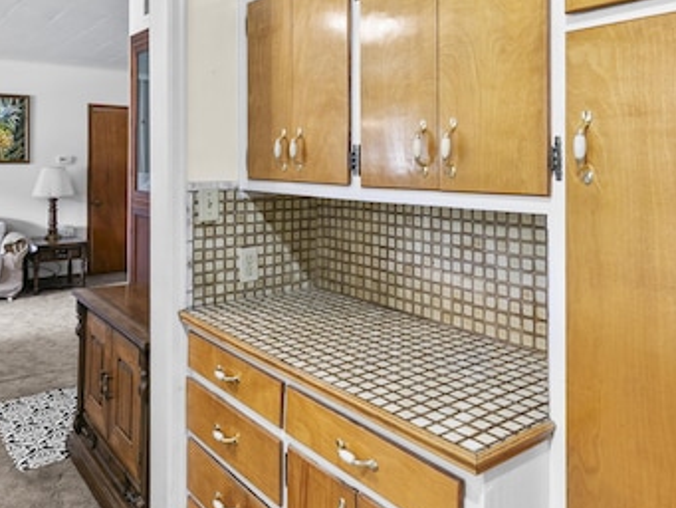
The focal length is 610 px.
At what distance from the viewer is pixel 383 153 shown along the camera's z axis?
4.93 feet

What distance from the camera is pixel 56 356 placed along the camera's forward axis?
463cm

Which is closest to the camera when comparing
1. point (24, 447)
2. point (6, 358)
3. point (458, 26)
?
point (458, 26)

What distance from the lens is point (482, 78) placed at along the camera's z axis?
1239 millimetres

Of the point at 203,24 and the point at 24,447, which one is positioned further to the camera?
the point at 24,447

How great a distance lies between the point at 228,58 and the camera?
1982 mm

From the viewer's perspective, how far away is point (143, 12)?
4.01 metres

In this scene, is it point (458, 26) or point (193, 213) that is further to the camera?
point (193, 213)

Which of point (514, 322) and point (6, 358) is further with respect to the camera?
point (6, 358)

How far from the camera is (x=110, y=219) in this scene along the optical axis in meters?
7.72

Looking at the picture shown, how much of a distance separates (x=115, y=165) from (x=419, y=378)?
7.20 metres

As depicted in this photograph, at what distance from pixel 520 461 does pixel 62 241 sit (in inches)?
273

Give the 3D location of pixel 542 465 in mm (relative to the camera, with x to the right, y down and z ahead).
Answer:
(380, 390, 1167)

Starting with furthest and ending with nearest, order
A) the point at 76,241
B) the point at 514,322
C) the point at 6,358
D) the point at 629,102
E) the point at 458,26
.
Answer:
the point at 76,241, the point at 6,358, the point at 514,322, the point at 458,26, the point at 629,102

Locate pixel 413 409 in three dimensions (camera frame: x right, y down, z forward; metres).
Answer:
(0.15, 0.30, 1.22)

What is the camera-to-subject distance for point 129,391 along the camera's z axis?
2349mm

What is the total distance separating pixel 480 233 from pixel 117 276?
6.78 metres

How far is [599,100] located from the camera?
1.04m

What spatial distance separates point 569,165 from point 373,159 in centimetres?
55

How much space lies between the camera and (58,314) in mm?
5846

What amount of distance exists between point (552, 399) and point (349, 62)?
0.96m

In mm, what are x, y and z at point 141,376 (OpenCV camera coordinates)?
(-700, 428, 2189)

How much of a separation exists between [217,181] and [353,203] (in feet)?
1.63
